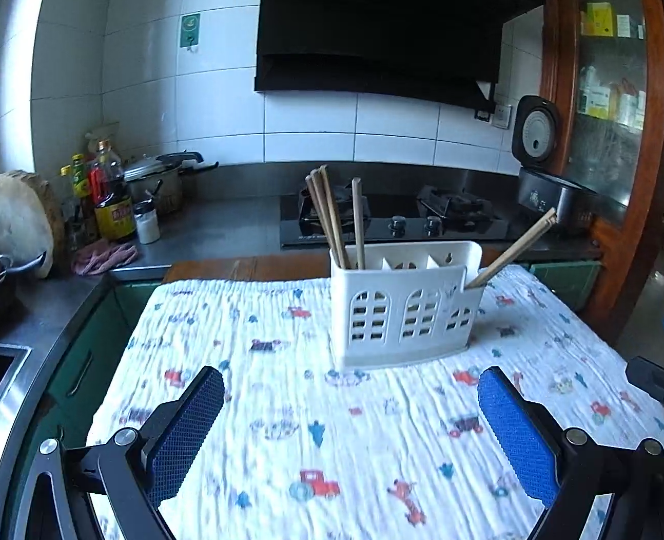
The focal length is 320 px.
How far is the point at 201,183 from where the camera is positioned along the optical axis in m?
1.05

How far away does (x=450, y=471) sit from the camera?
25.0cm

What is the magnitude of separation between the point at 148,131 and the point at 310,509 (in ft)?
3.98

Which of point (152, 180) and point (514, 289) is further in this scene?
point (152, 180)

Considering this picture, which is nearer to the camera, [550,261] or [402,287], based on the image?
[402,287]

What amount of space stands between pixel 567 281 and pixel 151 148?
154.0cm

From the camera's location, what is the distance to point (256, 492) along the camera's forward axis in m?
0.24

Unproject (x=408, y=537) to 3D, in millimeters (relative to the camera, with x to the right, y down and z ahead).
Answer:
(62, 230, 195)

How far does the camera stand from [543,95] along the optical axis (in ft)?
3.37

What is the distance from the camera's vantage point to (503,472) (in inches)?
9.39

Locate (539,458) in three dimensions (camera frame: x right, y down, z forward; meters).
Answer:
(0.054, 0.050, 0.059)

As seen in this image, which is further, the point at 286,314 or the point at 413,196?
the point at 413,196

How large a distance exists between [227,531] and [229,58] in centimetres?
120.3

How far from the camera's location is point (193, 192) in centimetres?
105.9

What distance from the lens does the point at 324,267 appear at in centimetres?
63.1

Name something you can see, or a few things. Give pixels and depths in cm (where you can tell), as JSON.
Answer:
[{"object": "wooden cabinet", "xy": [610, 103]}, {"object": "rice cooker", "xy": [551, 190], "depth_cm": 87.8}, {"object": "patterned white cloth", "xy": [348, 462], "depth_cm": 26.8}, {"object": "gas hob", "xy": [394, 218], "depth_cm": 84.6}, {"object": "white plastic utensil holder", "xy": [407, 305], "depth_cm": 34.7}]

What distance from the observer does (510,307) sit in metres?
0.50

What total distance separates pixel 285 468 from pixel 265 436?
44 mm
